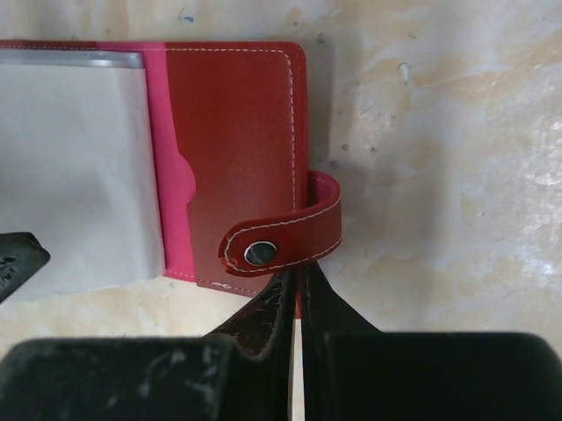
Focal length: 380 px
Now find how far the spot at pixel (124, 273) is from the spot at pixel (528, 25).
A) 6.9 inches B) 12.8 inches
A) 6.9 inches
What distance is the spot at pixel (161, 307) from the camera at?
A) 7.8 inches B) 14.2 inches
A) 7.8 inches
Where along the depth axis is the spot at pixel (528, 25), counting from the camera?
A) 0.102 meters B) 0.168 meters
A) 0.102 meters
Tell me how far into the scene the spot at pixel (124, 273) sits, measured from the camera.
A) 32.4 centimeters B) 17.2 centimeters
B) 17.2 centimeters
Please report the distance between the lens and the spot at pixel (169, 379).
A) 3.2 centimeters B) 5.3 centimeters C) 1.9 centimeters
A) 3.2 centimeters
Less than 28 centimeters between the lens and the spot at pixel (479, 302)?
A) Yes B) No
A) Yes
